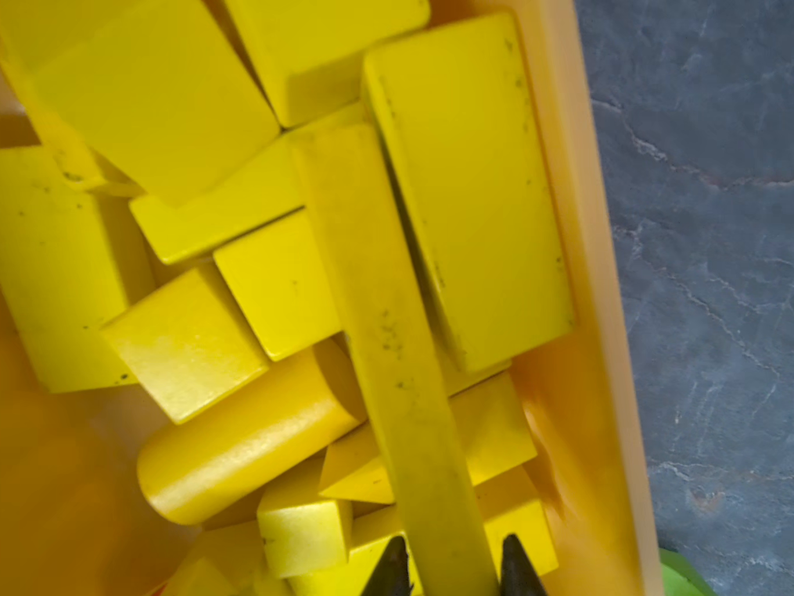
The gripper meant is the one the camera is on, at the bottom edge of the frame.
Need to know: does aligning with the yellow painted wooden cube at (x=186, y=342) require a leftward move of the jaws? yes
Need to know: does aligning with the orange plastic tub at (x=31, y=541) require a leftward move of the jaws? yes
how far sideways is the long yellow block at (x=488, y=172) from the tool tip 7 mm to the right
Robot, how far forward along the tool axis is the orange plastic tub at (x=31, y=541) from your fingertips? ~6 mm
Camera distance of the long yellow block at (x=488, y=172)? ~74 mm
how far is the yellow painted wooden cube at (x=186, y=342) in front of gripper along the direction its pointing ~27 mm
